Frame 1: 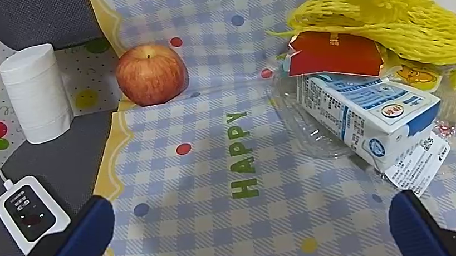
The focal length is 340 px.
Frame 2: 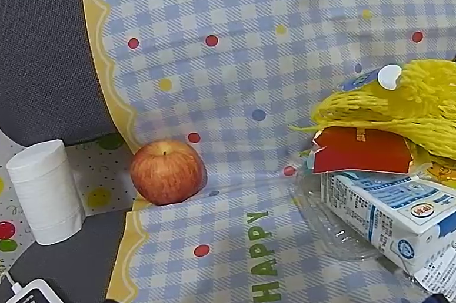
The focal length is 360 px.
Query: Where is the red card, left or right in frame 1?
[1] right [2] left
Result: 1
